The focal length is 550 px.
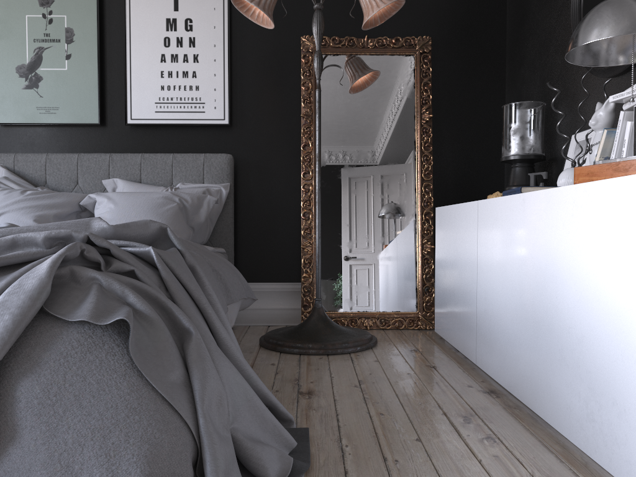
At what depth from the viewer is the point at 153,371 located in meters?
1.47

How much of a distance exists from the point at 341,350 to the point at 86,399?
6.62 ft

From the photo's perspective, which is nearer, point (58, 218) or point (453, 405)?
point (453, 405)

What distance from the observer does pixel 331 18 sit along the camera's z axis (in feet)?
13.7

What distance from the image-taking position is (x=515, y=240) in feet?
7.47

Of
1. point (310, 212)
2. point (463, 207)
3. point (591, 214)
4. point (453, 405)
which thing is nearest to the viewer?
point (591, 214)

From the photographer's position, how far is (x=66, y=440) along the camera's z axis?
1.31m

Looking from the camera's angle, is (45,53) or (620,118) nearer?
(620,118)

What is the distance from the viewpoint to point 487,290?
8.67ft

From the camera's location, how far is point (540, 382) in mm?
2035

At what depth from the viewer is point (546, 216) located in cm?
198

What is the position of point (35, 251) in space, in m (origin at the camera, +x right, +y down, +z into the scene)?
(-0.85, 0.01, 1.65)

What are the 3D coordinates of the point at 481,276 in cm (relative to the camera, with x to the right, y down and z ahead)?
(81, 13, 274)

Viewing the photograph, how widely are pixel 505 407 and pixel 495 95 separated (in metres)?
2.73

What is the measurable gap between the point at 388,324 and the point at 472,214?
1397 mm

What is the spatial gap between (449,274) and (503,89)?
1.75 metres

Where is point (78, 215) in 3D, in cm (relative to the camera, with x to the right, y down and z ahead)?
(-162, -23, 373)

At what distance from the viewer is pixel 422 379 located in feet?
8.87

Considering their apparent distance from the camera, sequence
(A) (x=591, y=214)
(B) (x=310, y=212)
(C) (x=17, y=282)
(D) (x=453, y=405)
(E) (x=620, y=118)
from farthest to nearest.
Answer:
(B) (x=310, y=212) → (D) (x=453, y=405) → (E) (x=620, y=118) → (A) (x=591, y=214) → (C) (x=17, y=282)

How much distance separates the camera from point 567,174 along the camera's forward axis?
8.09 feet

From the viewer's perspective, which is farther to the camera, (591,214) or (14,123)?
(14,123)

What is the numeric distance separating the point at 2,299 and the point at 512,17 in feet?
12.9

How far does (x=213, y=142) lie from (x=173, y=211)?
34.8 inches
